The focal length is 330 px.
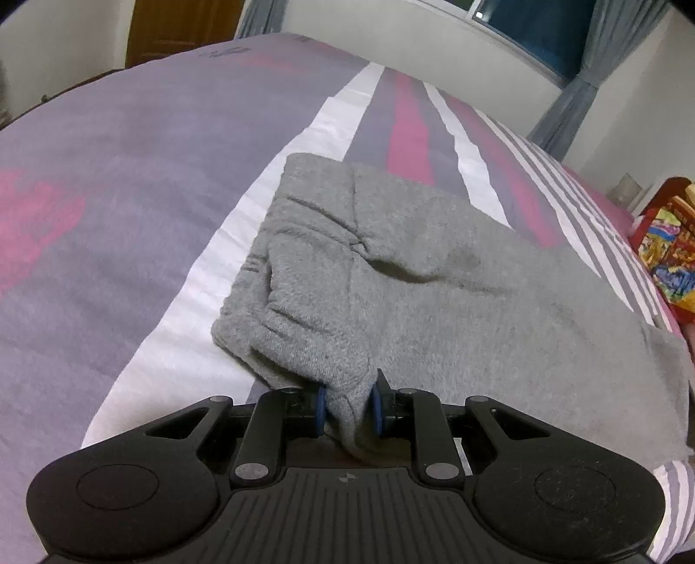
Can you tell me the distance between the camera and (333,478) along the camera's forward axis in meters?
0.061

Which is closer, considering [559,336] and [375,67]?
[559,336]

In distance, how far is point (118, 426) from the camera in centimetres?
9.6

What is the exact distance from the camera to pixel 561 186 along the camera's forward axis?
668 millimetres

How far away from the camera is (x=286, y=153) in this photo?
26.2 centimetres

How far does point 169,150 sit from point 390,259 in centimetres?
19.6

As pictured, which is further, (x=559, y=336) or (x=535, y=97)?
(x=535, y=97)

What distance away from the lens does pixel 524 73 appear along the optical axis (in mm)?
1350

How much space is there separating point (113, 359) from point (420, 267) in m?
0.163

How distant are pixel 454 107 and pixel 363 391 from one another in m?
0.948

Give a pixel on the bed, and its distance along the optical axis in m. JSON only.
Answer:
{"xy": [130, 208], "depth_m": 0.161}

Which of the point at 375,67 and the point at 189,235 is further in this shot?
the point at 375,67

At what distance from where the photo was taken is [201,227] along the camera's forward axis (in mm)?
174

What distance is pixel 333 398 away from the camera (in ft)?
0.382

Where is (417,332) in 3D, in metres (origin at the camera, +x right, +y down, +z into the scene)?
(0.035, 0.017, 0.162)

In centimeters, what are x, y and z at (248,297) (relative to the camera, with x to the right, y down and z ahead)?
(-4.4, -0.1, 13.8)

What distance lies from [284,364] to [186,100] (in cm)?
33.4

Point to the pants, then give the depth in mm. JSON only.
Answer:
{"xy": [434, 313], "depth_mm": 174}

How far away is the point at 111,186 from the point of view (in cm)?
16.6
